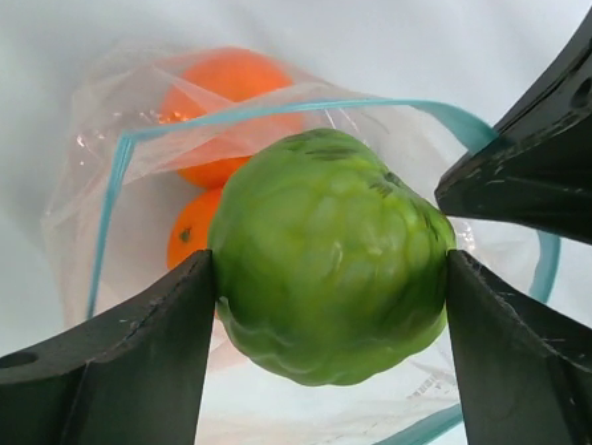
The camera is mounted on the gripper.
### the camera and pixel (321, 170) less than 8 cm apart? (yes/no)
no

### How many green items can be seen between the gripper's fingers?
There is one green item between the fingers.

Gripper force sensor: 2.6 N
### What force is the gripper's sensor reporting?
The gripper's force sensor is reporting 2.6 N.

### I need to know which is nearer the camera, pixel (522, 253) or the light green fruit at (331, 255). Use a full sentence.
Depth-wise, of pixel (522, 253) and the light green fruit at (331, 255), the nearer is the light green fruit at (331, 255).

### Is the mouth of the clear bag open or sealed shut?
Open

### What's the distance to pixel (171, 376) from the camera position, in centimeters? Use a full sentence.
The depth of pixel (171, 376) is 10.5 cm.

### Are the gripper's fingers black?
Yes, the gripper's fingers are black.

